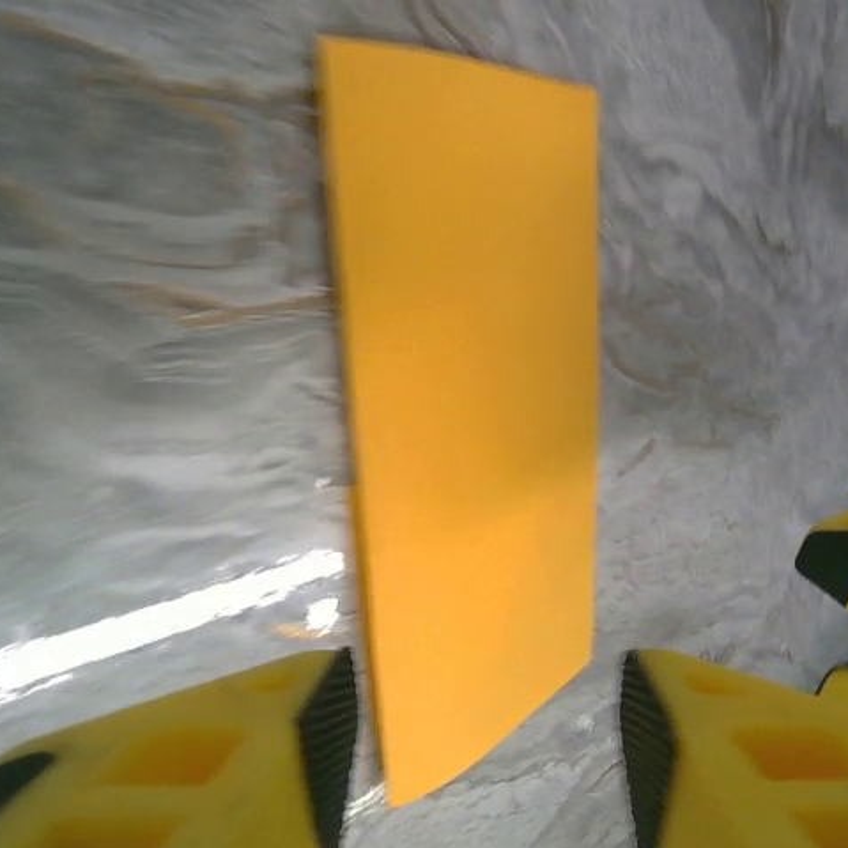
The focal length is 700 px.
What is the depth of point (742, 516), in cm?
32.0
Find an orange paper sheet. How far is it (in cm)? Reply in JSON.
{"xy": [462, 181], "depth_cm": 17.6}
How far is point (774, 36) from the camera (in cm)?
26.5
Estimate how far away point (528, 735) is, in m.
0.238
